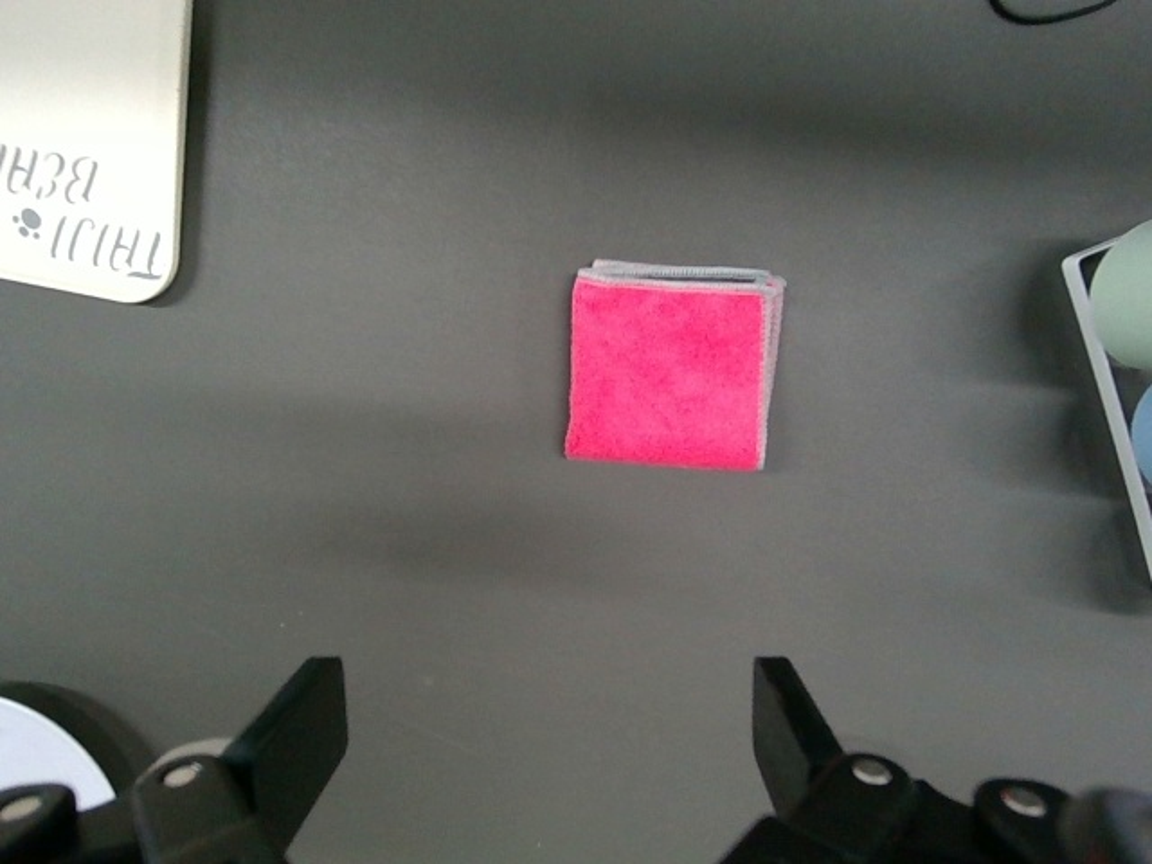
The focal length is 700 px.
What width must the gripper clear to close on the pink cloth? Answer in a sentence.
The estimated width of the pink cloth is 11.9 centimetres.
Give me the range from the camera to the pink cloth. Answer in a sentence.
The z-distance from the camera to the pink cloth is 41.8 centimetres.
